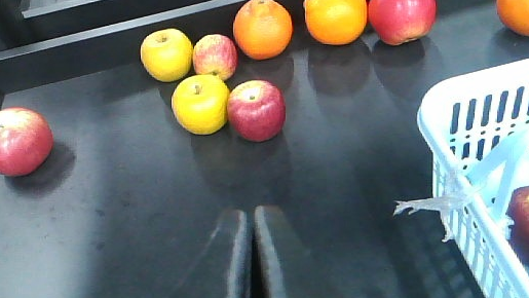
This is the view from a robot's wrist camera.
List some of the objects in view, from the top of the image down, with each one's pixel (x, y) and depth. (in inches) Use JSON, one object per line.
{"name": "yellow apple", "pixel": [165, 53], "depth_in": 29.7}
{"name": "red apple", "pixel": [217, 54], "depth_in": 29.2}
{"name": "yellow apple", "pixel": [198, 102], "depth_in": 26.3}
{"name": "red apple", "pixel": [256, 109], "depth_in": 25.2}

